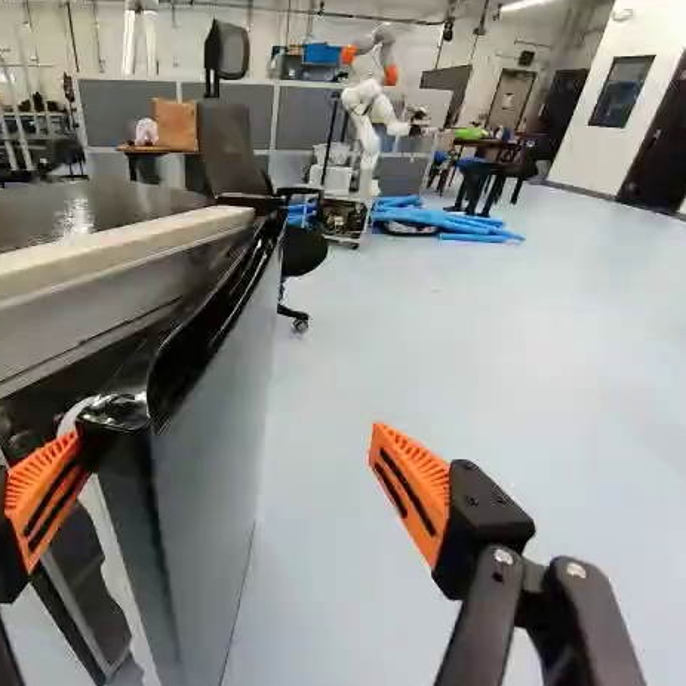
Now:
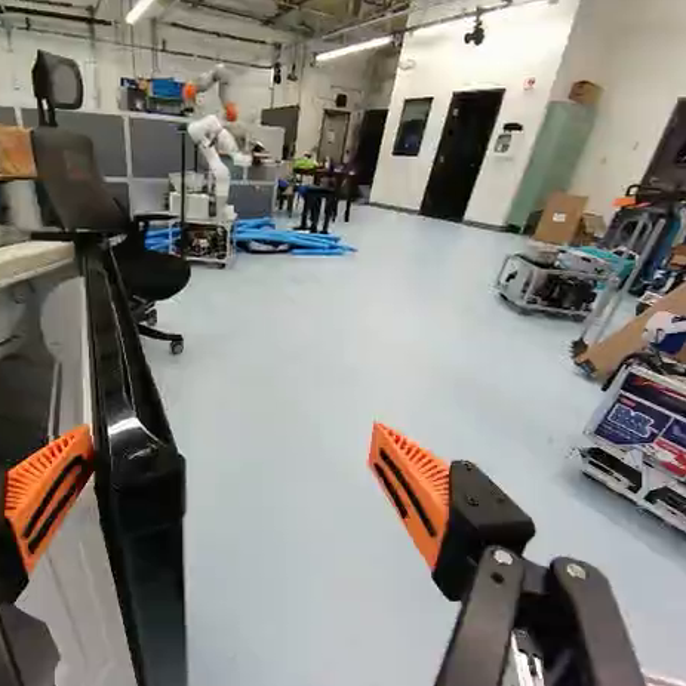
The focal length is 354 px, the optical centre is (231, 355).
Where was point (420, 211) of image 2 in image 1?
[616, 196]
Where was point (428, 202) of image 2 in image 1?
[630, 186]
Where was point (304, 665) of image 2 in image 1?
[407, 677]
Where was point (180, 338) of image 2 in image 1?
[305, 317]
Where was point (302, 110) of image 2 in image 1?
[475, 70]
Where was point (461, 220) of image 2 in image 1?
[674, 211]
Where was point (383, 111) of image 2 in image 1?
[581, 72]
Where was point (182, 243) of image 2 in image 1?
[316, 220]
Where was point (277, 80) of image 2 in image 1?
[448, 37]
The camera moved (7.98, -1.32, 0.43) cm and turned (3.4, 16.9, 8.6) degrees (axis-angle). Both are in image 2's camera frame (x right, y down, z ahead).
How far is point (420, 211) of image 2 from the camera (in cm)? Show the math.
Same point in image 1: (616, 196)
Lens distortion: too large to triangulate
Estimated depth: about 687.5 cm
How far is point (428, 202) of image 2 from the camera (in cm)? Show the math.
Same point in image 1: (630, 186)
Lens distortion: too large to triangulate
Estimated depth: about 672.7 cm
